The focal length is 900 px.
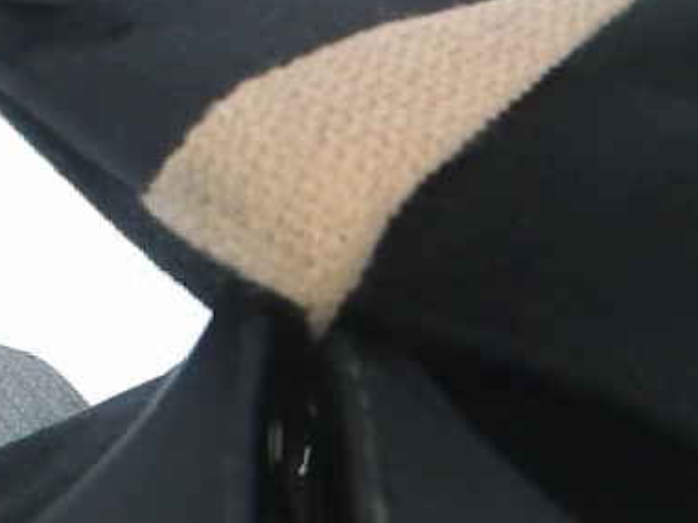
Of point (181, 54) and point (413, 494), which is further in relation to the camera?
point (181, 54)

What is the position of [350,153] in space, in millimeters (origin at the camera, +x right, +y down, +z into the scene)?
(0, -11, 95)

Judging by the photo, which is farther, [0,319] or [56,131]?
[0,319]

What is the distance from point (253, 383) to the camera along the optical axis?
0.091 metres

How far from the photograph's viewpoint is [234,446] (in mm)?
82

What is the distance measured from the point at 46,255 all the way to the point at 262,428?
0.934ft

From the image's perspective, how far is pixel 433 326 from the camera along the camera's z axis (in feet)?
0.332

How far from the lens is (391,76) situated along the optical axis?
10.3cm

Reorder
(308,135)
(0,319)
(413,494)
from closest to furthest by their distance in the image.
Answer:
(413,494), (308,135), (0,319)

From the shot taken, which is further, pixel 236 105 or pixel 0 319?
pixel 0 319

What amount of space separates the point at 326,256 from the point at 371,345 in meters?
0.012

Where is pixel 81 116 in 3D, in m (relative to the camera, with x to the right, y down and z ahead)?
(-0.032, -0.017, 0.106)

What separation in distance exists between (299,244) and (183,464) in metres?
0.026

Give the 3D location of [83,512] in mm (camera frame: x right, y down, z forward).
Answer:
(-20, 19, 71)

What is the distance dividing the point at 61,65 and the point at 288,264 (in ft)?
0.142

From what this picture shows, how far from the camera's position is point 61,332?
1.185 feet

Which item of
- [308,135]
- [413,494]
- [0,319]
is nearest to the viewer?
[413,494]

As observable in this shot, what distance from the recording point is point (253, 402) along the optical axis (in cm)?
8.9

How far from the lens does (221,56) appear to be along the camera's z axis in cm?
11.4

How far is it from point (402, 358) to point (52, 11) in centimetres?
6.8

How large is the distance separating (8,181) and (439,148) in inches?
11.55

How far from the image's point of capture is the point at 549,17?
0.371 ft

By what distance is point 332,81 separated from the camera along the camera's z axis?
4.04 inches
